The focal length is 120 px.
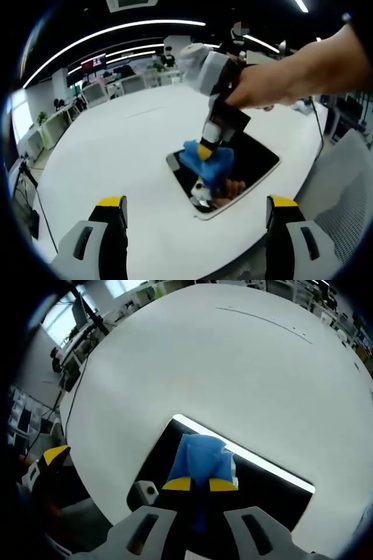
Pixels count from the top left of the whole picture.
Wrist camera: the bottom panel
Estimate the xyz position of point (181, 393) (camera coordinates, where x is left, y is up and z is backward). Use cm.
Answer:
(1.8, 4.0, -17.0)

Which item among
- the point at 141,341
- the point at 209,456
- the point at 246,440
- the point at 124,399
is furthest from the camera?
the point at 141,341

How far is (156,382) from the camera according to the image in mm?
186

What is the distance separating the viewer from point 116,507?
0.135 metres

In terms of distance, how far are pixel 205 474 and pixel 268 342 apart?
262 millimetres

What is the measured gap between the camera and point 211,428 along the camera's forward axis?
147 mm

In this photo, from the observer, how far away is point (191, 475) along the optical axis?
3.93 inches

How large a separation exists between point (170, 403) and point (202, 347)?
12.5cm

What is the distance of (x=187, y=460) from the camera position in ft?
0.347

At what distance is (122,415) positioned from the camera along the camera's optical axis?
0.180 m

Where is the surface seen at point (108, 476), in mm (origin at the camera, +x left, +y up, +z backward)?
(141, -90, -154)

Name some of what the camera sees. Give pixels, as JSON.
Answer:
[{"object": "mirror", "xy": [274, 495]}]

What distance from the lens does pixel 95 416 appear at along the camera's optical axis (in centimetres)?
19.6

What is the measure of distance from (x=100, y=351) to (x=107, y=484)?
1.479 feet

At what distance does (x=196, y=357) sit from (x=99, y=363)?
31.5 cm

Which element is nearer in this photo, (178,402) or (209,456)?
(209,456)

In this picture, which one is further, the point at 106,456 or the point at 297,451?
the point at 106,456

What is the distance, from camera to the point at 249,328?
0.195 m
